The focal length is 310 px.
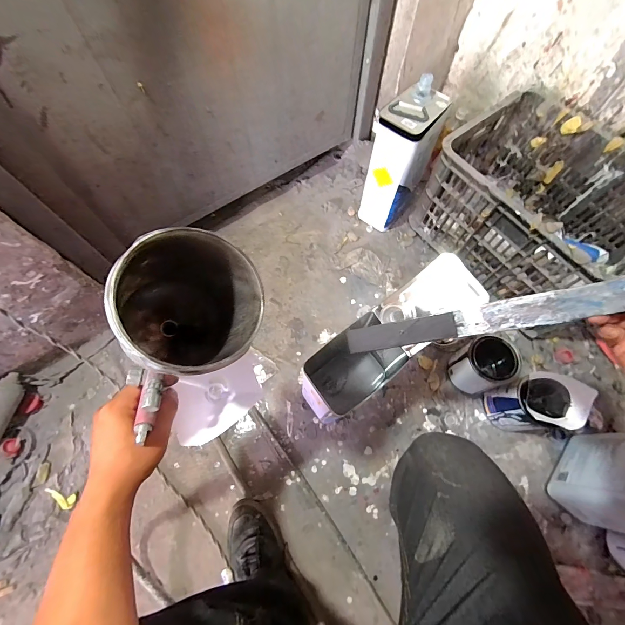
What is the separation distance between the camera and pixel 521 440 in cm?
73.8

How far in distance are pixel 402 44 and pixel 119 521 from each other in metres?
1.053

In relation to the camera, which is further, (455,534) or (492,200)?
(492,200)

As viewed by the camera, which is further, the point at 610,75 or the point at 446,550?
the point at 610,75

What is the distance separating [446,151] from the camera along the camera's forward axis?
684 mm

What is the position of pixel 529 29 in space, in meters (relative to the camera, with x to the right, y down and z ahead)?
(0.518, -0.677, 0.751)

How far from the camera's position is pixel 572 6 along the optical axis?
0.672m

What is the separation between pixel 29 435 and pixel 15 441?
0.024 meters

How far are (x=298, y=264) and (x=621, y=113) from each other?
82.7 cm

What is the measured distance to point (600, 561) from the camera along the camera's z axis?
0.645 m

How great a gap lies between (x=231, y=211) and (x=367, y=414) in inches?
28.63

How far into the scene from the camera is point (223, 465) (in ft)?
2.265

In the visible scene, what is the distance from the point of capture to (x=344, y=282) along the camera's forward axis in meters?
0.864

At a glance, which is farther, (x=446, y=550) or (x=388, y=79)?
(x=388, y=79)

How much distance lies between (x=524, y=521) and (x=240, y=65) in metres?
0.913

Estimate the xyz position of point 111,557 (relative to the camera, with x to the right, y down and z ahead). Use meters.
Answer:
(-0.170, 0.207, 0.265)

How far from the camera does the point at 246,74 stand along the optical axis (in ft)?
2.164

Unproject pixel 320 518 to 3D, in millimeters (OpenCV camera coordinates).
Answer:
(17, 426, 650)

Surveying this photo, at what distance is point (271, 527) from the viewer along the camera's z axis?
2.043 feet

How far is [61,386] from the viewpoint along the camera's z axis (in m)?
0.746

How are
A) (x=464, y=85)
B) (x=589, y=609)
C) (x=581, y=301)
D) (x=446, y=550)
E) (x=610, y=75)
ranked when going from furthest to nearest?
(x=464, y=85) > (x=610, y=75) > (x=589, y=609) > (x=446, y=550) > (x=581, y=301)

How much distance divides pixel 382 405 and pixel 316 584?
37.2cm

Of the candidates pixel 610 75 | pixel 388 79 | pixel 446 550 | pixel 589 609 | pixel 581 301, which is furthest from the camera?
pixel 388 79
